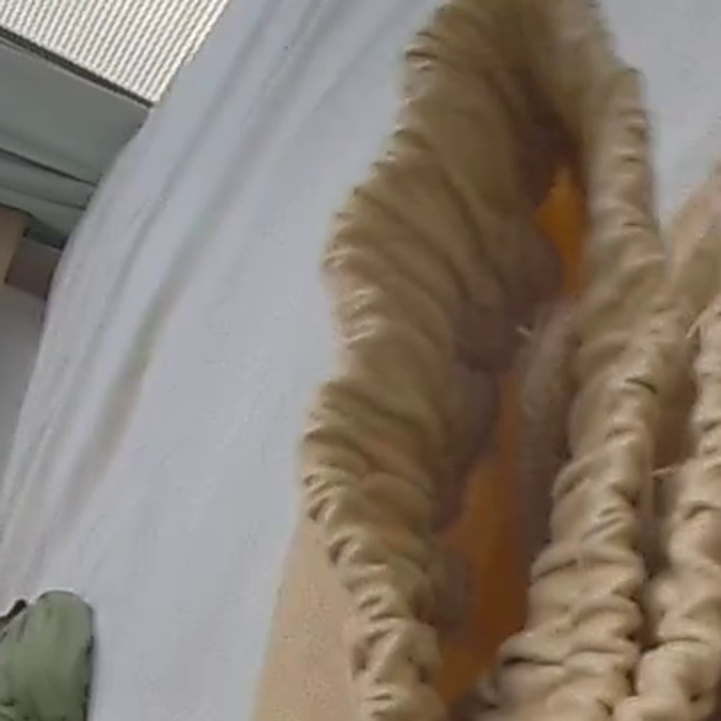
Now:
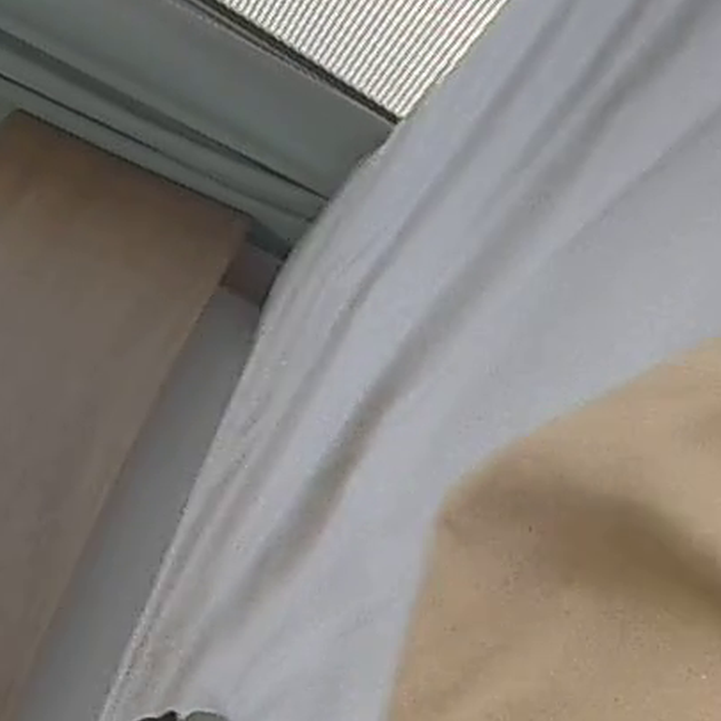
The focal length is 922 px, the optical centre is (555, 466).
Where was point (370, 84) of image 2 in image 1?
[122, 74]
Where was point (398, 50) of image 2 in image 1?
[147, 39]
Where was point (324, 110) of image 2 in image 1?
[83, 103]
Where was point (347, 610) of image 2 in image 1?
[153, 460]
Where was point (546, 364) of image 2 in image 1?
[275, 231]
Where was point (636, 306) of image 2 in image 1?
[330, 171]
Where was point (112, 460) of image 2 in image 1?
out of view
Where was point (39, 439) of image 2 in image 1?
out of view
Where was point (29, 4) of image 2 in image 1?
out of view
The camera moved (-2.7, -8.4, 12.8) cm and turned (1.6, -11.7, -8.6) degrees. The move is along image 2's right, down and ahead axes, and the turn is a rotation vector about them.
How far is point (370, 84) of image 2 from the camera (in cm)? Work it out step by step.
Same point in image 1: (122, 74)
Lens distortion: too large to triangulate
Estimated depth ≈ 121.1 cm
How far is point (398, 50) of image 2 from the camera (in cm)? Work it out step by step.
Same point in image 1: (147, 39)
Lens distortion: too large to triangulate
Estimated depth ≈ 117.6 cm
